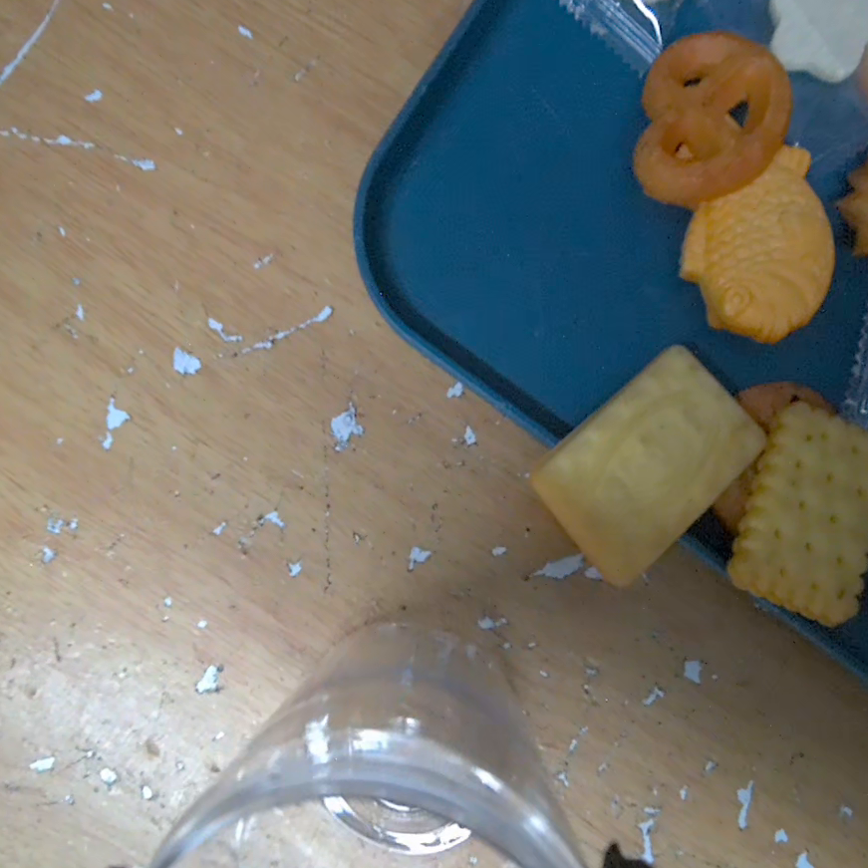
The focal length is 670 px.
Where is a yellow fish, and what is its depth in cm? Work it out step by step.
Position in the image: (757, 253)
Edges: (728, 193), (812, 316)
Apparent size = sqrt((812 - 728)**2 + (316 - 193)**2) = 149 px
Physical size ~ 3.7 cm
Depth = focal length * physical size / apparent size = 670 * 3.7 / 149 = 16.6 cm
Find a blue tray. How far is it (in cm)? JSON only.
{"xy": [518, 248], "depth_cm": 19.1}
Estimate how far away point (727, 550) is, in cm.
18.7
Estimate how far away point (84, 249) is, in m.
0.196
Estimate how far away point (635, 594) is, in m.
0.191
